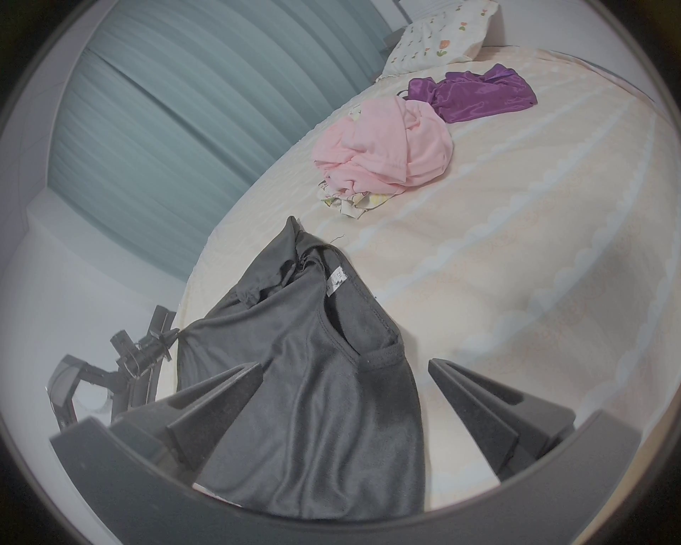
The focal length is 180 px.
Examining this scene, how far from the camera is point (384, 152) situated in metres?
0.17

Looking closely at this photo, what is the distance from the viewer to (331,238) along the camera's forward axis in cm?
25.1

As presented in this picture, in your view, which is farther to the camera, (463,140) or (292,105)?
(292,105)

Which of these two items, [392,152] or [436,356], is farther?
[392,152]

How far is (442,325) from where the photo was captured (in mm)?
122

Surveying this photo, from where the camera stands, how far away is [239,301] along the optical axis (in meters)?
0.32

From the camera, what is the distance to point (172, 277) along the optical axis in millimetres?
1886

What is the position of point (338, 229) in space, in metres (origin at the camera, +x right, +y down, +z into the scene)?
(-0.002, -0.060, 0.251)

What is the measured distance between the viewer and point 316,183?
15.31 inches

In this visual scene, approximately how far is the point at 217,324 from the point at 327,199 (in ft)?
1.08

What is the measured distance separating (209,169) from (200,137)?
27.4 centimetres

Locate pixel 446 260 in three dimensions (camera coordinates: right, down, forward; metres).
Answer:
(0.091, -0.011, 0.143)

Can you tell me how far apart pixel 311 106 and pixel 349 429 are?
1.62 metres

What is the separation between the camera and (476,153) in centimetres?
17.0

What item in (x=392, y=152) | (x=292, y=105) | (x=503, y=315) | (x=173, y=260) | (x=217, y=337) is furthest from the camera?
(x=173, y=260)

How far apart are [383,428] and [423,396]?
35mm

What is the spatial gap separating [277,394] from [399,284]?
17.6cm

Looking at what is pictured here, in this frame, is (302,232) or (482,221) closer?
(482,221)

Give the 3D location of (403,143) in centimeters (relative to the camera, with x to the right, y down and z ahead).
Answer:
(6.7, -13.7, 16.5)

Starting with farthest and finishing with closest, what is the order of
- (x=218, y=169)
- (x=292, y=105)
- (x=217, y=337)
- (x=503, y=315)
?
(x=218, y=169) > (x=292, y=105) > (x=217, y=337) > (x=503, y=315)

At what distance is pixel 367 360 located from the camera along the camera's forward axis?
0.13 m

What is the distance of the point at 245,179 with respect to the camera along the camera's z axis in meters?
1.35

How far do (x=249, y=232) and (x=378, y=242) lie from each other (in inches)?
18.80
